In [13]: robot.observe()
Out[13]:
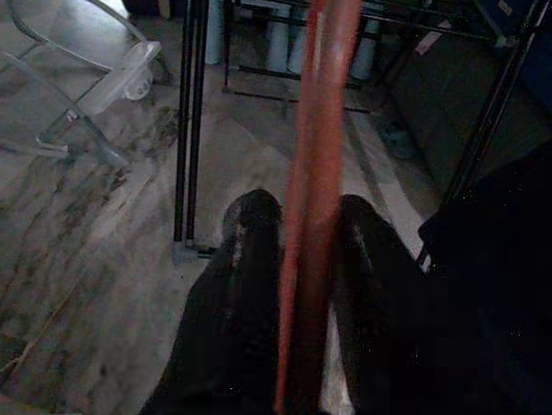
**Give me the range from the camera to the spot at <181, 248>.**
Approx. 76.9 cm.

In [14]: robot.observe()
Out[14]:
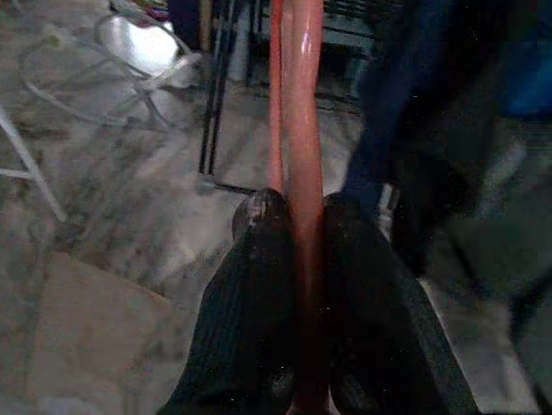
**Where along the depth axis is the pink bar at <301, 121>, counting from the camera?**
Approx. 8.2 cm.

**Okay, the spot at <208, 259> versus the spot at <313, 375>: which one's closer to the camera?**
The spot at <313, 375>.

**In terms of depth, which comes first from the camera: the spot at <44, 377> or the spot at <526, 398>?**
The spot at <44, 377>.

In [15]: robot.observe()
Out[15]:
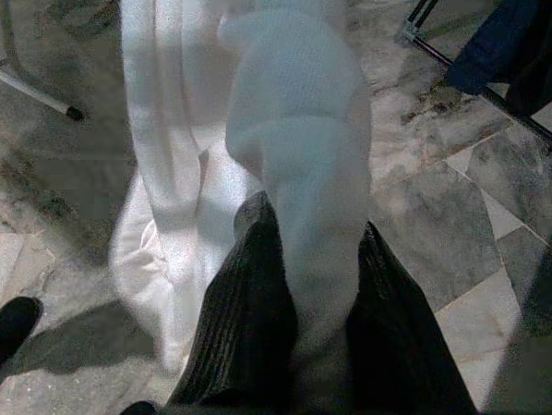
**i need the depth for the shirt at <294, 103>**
Approx. 6.3 cm.

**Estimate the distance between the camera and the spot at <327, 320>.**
Approx. 5.9 cm.

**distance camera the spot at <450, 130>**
Approx. 101.2 cm.

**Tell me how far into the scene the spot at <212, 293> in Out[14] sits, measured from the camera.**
Approx. 6.3 cm.

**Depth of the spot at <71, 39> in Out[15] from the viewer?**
Approx. 99.6 cm.

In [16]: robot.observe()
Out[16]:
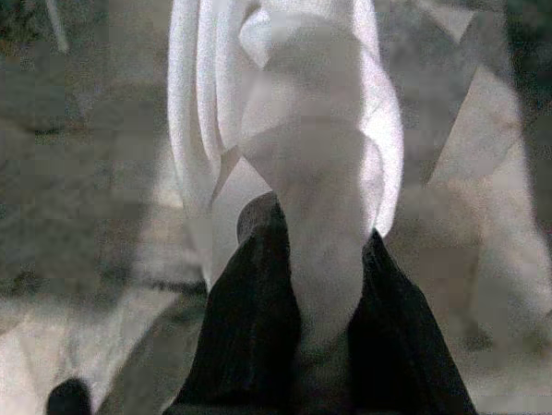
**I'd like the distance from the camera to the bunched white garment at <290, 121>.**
Approx. 7.3 cm.

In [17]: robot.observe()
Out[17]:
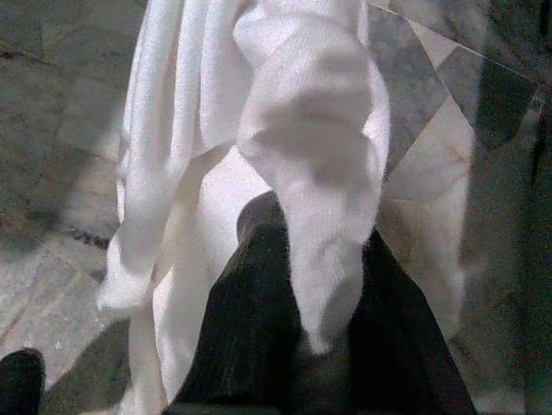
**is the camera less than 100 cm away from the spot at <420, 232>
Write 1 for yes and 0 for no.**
1

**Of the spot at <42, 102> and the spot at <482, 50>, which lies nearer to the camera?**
The spot at <42, 102>.

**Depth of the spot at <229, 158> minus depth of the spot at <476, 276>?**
Approx. -64.7 cm.

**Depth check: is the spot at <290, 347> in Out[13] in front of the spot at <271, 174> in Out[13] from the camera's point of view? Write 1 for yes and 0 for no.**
1

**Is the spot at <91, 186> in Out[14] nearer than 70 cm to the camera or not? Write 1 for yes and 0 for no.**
0

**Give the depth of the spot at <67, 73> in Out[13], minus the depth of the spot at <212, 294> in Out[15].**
105.6 cm.

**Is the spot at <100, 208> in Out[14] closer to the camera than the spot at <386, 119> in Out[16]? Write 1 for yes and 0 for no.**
0

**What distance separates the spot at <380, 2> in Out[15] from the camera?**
Approx. 125.0 cm.

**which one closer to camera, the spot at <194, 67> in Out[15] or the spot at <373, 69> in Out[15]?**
The spot at <194, 67> in Out[15].

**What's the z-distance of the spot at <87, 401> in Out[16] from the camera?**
Approx. 60.2 cm.

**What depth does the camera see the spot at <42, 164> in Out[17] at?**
Approx. 66.3 cm.

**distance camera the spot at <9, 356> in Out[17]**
Approx. 57.7 cm.

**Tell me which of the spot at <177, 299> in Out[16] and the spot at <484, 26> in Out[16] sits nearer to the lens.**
The spot at <177, 299> in Out[16].

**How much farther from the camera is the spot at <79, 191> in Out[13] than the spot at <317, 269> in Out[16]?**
82.0 cm.

